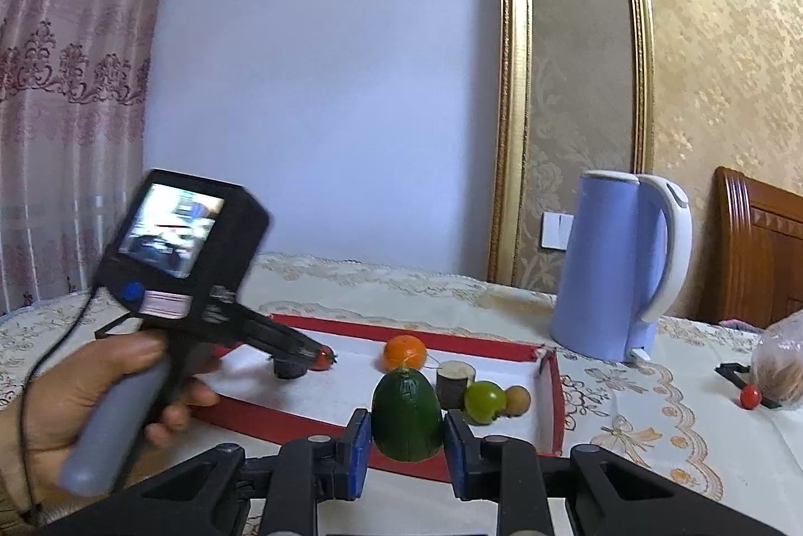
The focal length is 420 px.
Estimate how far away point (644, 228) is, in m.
0.43
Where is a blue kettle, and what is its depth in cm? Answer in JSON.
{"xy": [627, 260], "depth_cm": 44.8}
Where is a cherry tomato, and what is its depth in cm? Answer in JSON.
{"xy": [751, 397], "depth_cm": 34.7}
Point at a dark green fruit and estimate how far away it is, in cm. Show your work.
Position in the image: (406, 417)
Edges: (406, 368), (406, 461)
Span in the image = 461 − 368 = 93 px
Real span ≈ 3.1 cm
Distance = focal length × real span / span in the image = 420 × 3.1 / 93 = 14.0 cm
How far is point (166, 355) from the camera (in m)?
0.21
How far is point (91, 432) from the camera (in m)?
0.16
